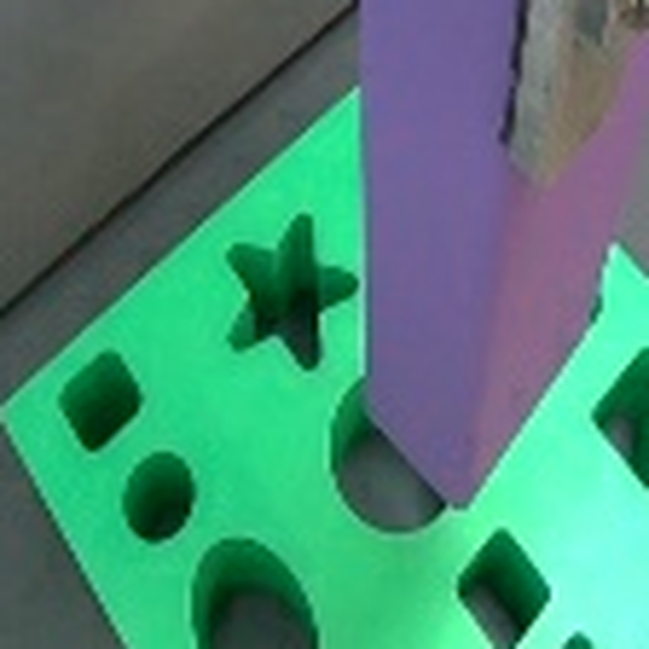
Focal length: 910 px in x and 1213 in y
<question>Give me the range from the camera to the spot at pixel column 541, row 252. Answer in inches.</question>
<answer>7.2 inches</answer>
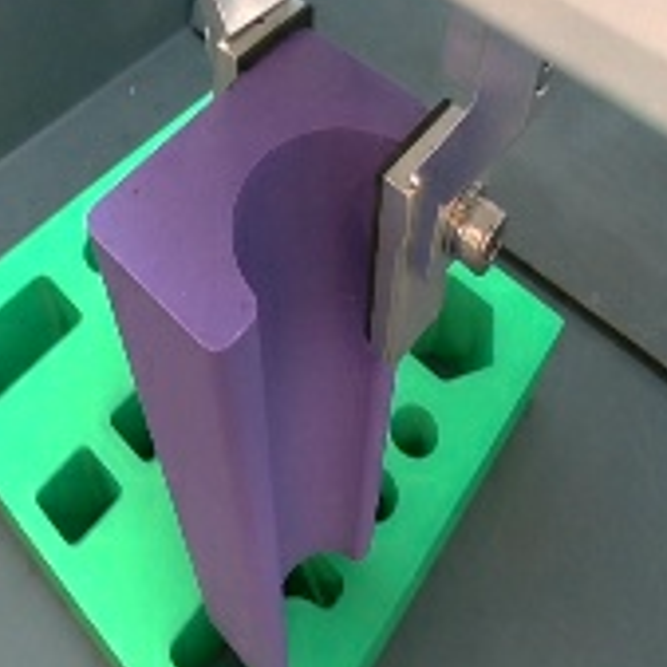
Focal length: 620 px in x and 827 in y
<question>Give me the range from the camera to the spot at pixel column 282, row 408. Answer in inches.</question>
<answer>6.6 inches</answer>
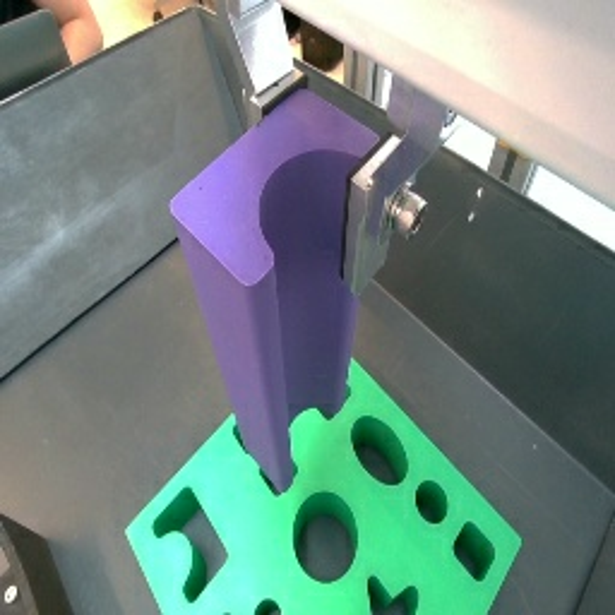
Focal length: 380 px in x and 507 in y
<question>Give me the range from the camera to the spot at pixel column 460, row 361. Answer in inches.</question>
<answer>16.9 inches</answer>
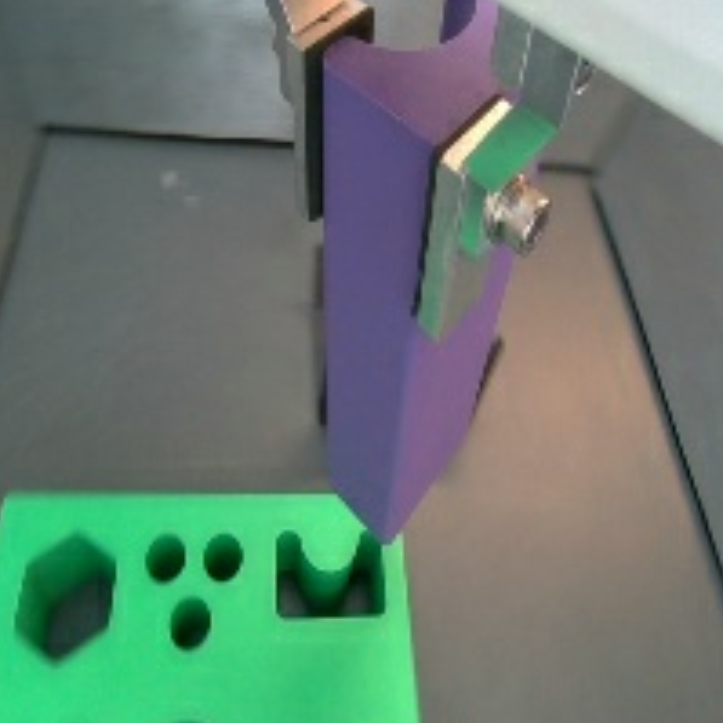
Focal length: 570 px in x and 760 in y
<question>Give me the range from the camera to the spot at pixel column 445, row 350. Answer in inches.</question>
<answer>6.9 inches</answer>
